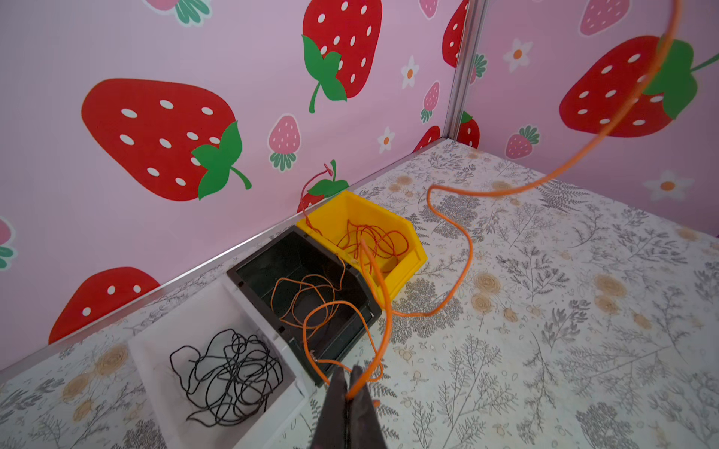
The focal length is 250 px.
please estimate depth for the spot at pixel (525,398)
A rough figure will do. -> Close to 29 centimeters.
please estimate depth for the spot at pixel (404,344)
A rough figure will do. -> Close to 34 centimeters.
please estimate depth for the spot at pixel (491,308)
A rough figure will do. -> Close to 37 centimeters.
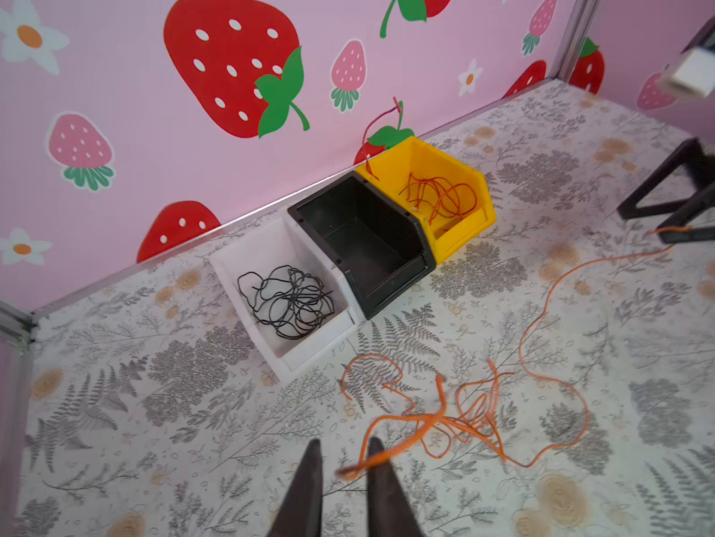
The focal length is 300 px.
please estimate depth for the spot at pixel (440,416)
A rough figure will do. -> Close to 32 centimeters.
please estimate depth for the spot at pixel (690,486)
A rough figure will do. -> Close to 28 centimeters.
please estimate depth for the spot at pixel (423,464)
A rough figure will do. -> Close to 30 centimeters.
